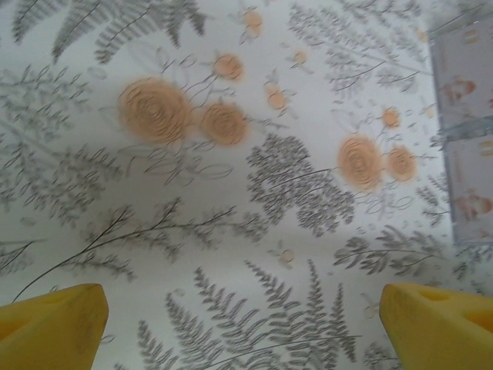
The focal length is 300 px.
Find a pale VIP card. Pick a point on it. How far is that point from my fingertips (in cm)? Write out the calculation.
Where the fingertips would meet: at (254, 295), depth ≈ 9.4 cm
Pale VIP card: at (471, 154), depth ≈ 24.7 cm
Forward = object depth − fingertip depth = 24.7 − 9.4 = 15.3 cm
Right of the fingertips ≈ 18.4 cm
Down from the fingertips ≈ -6.0 cm
Distance = √(forward² + right² + down²) = √(15.3² + 18.4² + (-6.0)²) = 24.7 cm
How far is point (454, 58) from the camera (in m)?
0.266
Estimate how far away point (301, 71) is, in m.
0.217
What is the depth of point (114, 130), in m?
0.161
